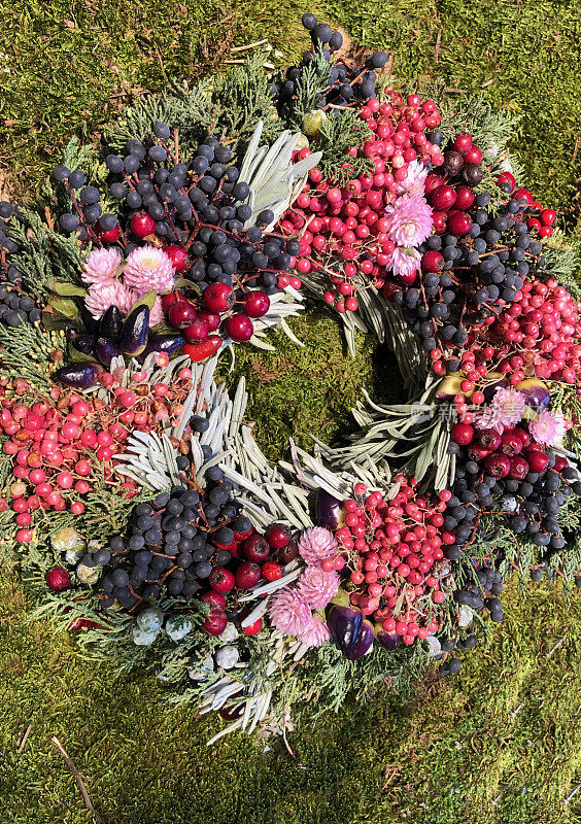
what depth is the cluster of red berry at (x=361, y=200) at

Close to 47.1 centimeters.

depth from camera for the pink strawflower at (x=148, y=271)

The camera is 42.3 centimeters from the pink strawflower at (x=148, y=271).

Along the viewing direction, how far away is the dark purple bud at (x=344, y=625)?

It's about 46.3 centimeters away.

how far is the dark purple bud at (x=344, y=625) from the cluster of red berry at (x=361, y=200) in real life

26.5 centimeters

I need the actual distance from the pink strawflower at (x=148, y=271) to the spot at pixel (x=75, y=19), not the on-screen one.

Somewhere around 19.0 centimeters.

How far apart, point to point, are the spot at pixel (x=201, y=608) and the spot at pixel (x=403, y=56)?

Best guess: 40.4 centimeters.

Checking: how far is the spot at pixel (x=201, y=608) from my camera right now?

Its depth is about 44.1 centimeters.

